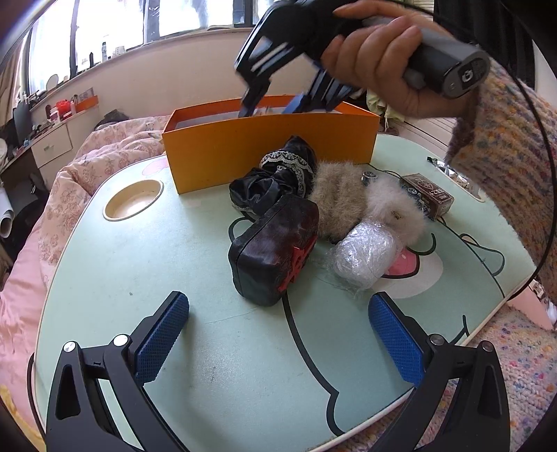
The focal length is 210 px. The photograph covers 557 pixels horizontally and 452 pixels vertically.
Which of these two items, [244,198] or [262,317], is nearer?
[262,317]

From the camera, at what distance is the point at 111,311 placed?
0.342 feet

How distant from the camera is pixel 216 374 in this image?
8.6cm

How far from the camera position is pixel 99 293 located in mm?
113

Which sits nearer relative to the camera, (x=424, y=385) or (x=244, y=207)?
(x=424, y=385)

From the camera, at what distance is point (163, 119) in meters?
0.750

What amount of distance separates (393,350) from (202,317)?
100mm

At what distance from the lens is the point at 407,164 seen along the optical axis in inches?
10.66

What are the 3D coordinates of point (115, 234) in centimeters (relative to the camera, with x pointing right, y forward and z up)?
(-15.1, 15.8, -0.1)

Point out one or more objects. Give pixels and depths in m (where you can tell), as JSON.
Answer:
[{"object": "green table", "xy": [139, 261], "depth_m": 0.137}, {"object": "black lace-trimmed cloth", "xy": [275, 174]}, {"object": "brown card box", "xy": [428, 195], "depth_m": 0.172}, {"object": "orange box", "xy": [272, 146]}, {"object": "black pouch", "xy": [275, 250], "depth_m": 0.096}, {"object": "plastic-wrapped ball", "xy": [366, 257], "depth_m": 0.110}]

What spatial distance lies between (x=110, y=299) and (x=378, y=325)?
0.553 ft

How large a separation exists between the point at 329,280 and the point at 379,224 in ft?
0.154

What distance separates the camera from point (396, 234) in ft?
0.404

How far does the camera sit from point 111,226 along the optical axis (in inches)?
6.53

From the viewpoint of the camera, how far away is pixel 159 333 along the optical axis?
0.241 ft

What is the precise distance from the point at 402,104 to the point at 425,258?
0.114 metres

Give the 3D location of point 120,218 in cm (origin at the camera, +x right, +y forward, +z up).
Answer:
(-15.6, 17.2, 1.4)

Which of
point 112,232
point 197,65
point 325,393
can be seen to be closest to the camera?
point 325,393
